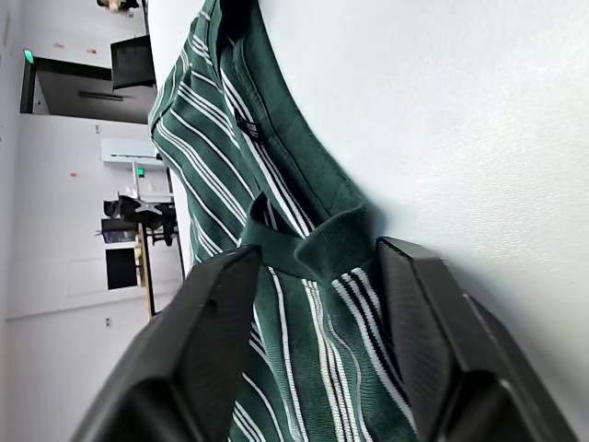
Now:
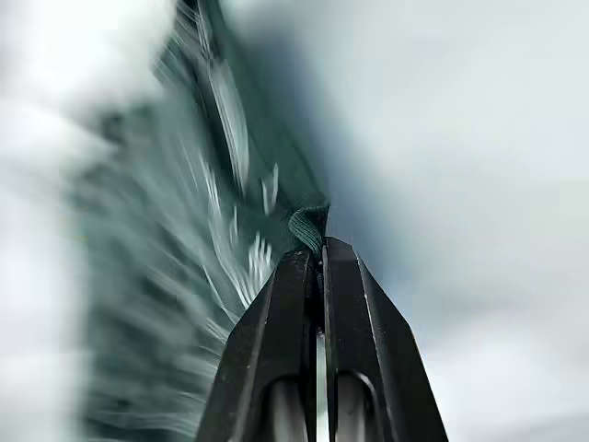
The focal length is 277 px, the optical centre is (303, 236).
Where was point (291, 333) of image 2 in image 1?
on the gripper
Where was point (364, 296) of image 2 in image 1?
on the gripper
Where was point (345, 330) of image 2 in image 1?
on the gripper
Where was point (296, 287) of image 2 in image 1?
on the gripper
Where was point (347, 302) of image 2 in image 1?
on the gripper
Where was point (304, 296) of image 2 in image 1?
on the gripper
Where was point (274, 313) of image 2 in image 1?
on the gripper
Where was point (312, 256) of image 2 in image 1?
on the gripper
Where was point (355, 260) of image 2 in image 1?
on the gripper
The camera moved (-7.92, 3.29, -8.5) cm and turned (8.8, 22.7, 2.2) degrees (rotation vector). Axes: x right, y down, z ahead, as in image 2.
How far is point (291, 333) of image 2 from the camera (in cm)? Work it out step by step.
Match in image 1: it moves with the camera, so can't triangulate
Depth ≈ 6.0 cm
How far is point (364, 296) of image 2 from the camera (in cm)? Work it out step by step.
Match in image 1: it moves with the camera, so can't triangulate
Depth ≈ 6.6 cm
